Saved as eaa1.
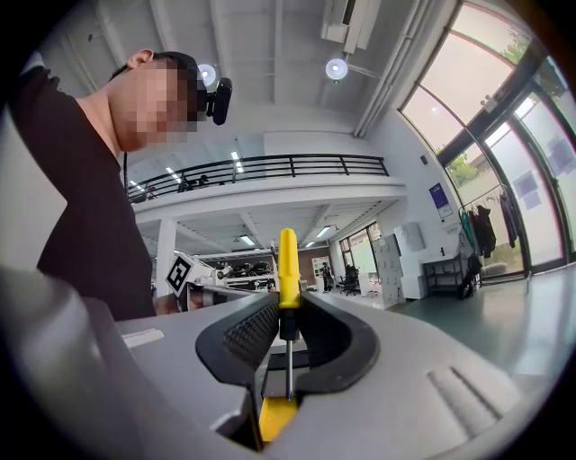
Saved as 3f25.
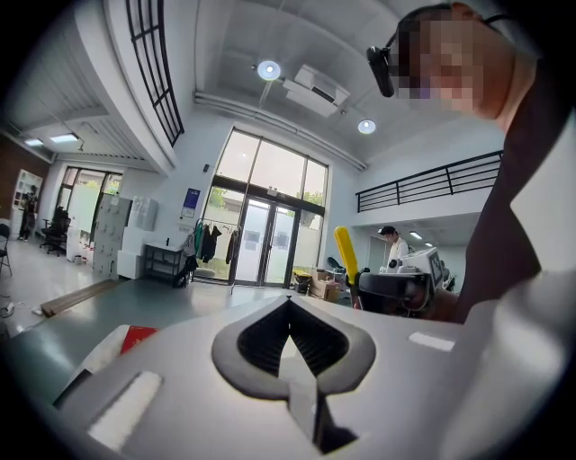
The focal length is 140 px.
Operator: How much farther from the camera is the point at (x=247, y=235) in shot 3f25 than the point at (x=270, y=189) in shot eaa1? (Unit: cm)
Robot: 106 cm
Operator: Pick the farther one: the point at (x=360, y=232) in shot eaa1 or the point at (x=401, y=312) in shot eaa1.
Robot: the point at (x=360, y=232) in shot eaa1
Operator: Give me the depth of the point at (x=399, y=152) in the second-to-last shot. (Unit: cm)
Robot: 258 cm
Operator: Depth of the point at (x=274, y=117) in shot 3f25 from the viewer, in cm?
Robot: 320 cm
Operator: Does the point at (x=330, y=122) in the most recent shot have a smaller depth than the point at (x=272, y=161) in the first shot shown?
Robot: no
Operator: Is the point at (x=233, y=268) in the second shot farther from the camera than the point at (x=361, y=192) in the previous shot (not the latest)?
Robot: yes
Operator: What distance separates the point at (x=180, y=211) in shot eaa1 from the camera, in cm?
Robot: 223 cm
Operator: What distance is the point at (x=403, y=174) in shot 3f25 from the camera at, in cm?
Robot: 316 cm
